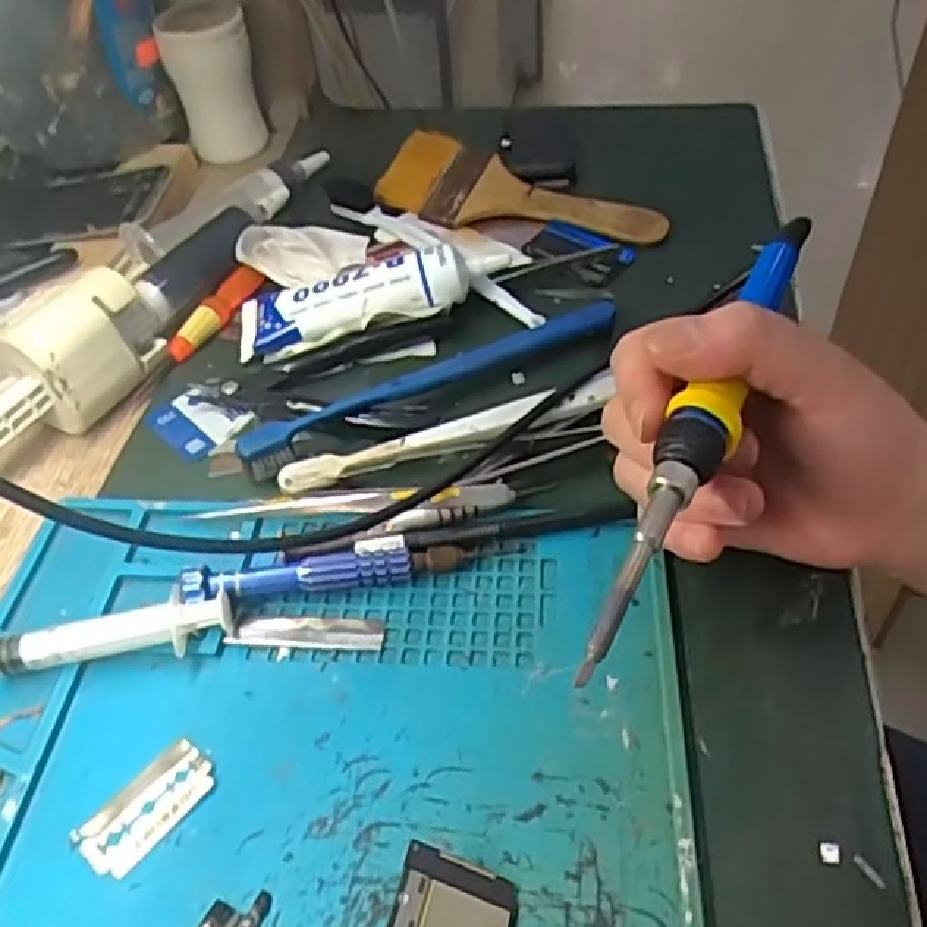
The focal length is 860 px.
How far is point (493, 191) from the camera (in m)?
0.478
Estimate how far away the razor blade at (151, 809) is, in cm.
26.7
